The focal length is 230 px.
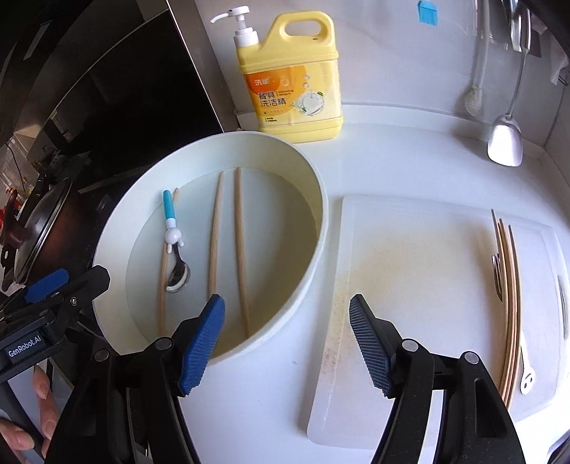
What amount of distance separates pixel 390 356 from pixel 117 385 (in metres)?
0.102

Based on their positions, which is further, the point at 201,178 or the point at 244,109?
the point at 244,109

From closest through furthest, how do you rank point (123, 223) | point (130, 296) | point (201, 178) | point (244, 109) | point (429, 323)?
point (429, 323)
point (130, 296)
point (123, 223)
point (201, 178)
point (244, 109)

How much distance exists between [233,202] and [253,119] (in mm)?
223

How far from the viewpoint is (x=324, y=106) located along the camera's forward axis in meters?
0.296

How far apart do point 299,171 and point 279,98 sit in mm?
135

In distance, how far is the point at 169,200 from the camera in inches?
11.07

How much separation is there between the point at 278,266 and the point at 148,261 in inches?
6.96

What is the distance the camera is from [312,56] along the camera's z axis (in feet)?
0.752

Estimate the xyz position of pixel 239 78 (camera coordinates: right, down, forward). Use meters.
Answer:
(-0.082, -0.283, 0.342)

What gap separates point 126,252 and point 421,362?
34.5 centimetres

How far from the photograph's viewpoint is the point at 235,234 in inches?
9.90

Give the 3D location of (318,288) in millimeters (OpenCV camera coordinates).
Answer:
(33, 56, 220)

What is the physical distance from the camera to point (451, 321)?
16.2 centimetres

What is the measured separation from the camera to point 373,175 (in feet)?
0.959

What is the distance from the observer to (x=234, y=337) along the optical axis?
0.188 meters

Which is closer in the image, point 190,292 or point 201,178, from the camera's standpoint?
point 190,292

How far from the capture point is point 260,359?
0.630 ft

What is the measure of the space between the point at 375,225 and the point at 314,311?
0.375ft

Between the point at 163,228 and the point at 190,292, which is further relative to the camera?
the point at 163,228

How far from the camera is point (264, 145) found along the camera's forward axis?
26.8 cm

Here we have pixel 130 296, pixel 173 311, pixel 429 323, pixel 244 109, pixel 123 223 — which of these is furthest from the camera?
pixel 244 109

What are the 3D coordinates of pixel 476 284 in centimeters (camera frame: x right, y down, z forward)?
(20.3, 5.1, 17.1)
